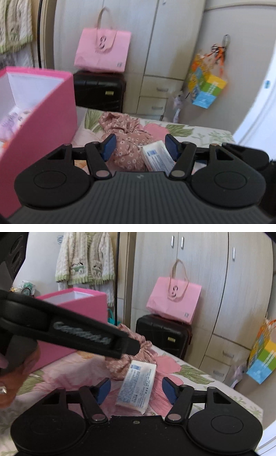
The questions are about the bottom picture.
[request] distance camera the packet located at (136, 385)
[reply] 173 millimeters from the camera.
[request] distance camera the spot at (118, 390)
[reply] 194 millimeters from the camera.
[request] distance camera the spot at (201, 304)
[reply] 760 millimeters from the camera.
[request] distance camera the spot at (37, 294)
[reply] 1110 millimeters from the camera.
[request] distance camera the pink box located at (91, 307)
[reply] 243 millimeters from the camera.
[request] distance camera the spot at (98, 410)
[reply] 61 millimeters from the camera.
